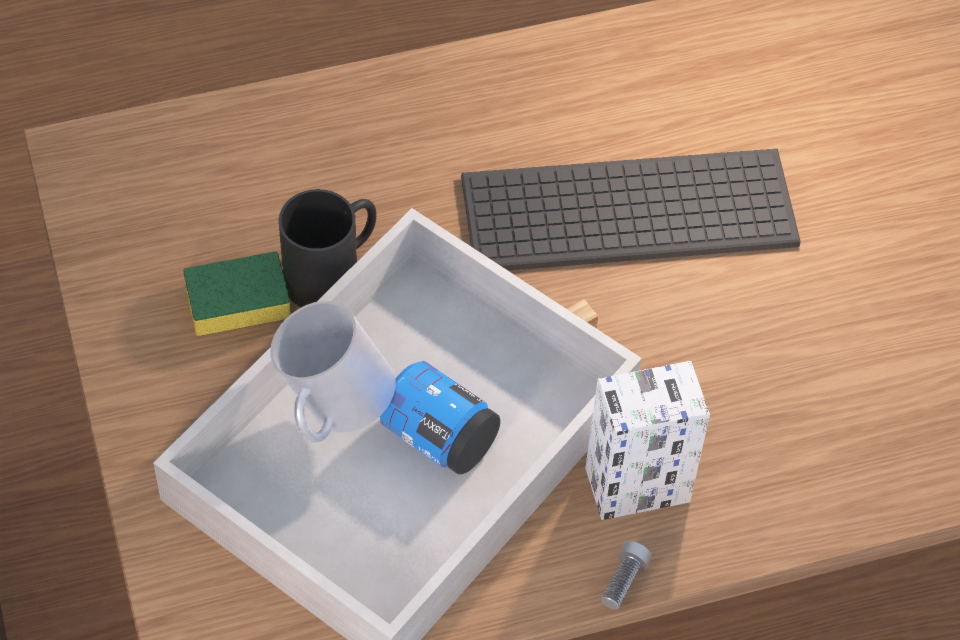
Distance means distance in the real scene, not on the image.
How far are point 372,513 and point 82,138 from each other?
0.582 meters

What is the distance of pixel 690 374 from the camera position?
2.063 m

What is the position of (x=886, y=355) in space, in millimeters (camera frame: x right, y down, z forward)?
(431, 38, 2288)

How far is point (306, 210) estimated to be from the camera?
227.2 centimetres

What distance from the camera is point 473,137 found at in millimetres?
2436

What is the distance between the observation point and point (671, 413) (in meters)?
2.038

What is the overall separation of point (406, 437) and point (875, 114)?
0.705 meters

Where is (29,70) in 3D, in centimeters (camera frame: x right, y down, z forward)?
(-71.7, -39.7, 343.4)

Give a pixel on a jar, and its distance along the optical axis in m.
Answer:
[440,418], 2.138 m

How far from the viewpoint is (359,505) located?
2.166 metres

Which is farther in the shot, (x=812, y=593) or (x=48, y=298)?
(x=48, y=298)

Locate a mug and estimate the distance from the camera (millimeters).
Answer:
[317, 230], 2305 millimeters

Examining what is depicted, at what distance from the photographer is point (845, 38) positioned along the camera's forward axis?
8.315 ft

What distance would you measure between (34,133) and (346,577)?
2.177 ft

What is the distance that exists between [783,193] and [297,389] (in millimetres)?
624

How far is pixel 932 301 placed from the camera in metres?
2.329

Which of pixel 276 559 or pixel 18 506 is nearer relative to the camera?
pixel 276 559

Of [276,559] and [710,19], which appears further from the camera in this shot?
[710,19]

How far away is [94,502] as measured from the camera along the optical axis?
3004 millimetres
